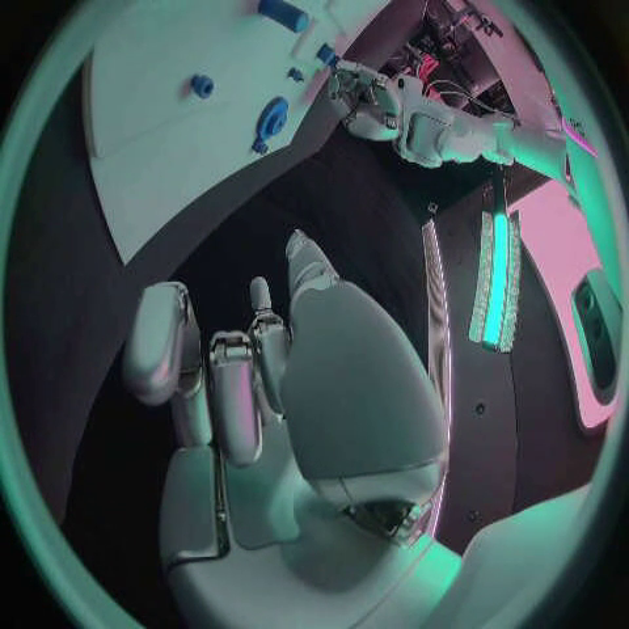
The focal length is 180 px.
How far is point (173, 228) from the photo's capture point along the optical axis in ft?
0.65

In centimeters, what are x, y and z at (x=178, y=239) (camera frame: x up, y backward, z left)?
(9.4, -22.7, 20.4)

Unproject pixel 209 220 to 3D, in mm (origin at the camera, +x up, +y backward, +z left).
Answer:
(141, -288, 189)

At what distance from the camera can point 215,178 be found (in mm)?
204

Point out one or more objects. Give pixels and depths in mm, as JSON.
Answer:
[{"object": "blue gear", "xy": [273, 118], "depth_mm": 195}]

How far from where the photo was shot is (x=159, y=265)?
0.21 m

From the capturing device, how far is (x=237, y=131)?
0.561 feet

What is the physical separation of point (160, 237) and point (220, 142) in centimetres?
12.6

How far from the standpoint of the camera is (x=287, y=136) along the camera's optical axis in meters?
0.32

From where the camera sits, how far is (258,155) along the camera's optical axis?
26.4cm

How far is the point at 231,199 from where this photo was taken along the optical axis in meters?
0.32

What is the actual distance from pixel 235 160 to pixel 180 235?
0.409 ft

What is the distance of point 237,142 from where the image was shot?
0.617 feet
